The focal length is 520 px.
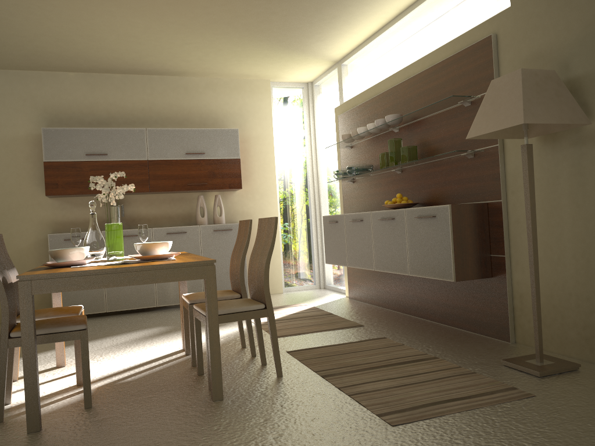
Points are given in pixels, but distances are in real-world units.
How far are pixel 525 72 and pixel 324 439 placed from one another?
2.29 meters

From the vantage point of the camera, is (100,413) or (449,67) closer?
(100,413)

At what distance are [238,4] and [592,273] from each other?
3.64m

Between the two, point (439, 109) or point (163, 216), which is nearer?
point (439, 109)

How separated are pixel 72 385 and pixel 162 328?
179 centimetres

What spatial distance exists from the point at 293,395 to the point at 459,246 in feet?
5.62

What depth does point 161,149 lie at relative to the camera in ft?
20.9

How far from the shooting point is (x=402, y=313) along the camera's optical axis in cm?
516

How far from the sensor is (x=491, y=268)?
3891 millimetres

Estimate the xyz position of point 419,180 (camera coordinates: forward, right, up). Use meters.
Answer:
(4.74, 1.12, 0.39)

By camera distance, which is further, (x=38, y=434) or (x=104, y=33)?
(x=104, y=33)

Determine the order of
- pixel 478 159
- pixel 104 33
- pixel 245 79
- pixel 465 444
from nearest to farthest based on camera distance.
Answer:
pixel 465 444, pixel 478 159, pixel 104 33, pixel 245 79

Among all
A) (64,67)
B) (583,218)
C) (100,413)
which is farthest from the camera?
(64,67)

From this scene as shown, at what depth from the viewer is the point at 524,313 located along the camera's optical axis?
3.66 metres

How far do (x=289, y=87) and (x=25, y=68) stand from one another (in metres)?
3.37

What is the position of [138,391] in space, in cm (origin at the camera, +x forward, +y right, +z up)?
(314, -97, -103)

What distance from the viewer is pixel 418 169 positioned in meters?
4.75

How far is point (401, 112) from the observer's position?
4.97 metres

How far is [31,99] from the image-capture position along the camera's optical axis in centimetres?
620

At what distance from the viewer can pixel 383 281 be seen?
5.49 m

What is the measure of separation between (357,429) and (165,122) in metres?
5.28

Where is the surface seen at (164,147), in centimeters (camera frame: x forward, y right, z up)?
(637, -165, 94)

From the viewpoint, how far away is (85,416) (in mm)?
2762
